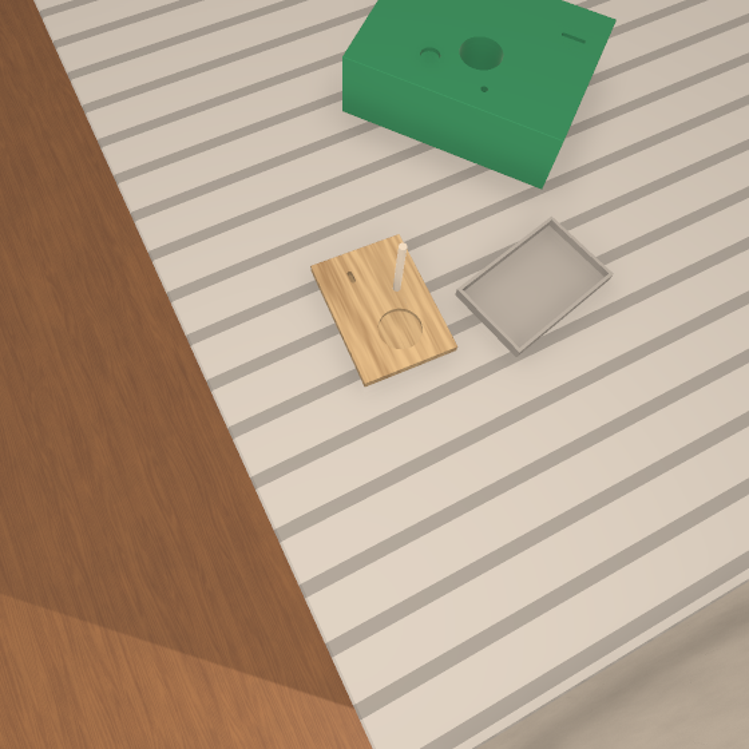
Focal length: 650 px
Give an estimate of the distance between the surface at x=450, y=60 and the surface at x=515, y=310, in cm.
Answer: 22.5cm.
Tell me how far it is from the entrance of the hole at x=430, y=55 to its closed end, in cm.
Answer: 0.4cm.
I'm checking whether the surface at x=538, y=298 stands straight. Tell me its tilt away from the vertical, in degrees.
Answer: 90°.
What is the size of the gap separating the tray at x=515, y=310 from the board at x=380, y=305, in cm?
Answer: 2.2cm.
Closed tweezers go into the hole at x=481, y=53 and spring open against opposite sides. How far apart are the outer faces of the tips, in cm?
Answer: 3.9cm.
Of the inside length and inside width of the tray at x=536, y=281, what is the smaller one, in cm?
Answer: 6.9cm.
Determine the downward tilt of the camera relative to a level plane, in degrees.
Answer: 69°.
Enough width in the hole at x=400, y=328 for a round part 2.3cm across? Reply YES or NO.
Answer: YES.
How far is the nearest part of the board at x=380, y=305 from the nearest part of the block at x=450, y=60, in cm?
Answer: 10.6cm.
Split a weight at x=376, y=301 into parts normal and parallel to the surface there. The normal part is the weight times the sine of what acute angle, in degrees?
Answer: 90°.
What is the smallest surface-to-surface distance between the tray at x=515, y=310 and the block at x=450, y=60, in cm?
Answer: 3.6cm.
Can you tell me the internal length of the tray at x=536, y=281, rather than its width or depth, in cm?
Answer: 10.9cm.
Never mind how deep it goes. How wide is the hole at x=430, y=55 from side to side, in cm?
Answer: 1.8cm.
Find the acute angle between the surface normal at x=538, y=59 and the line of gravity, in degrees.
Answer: 0°.
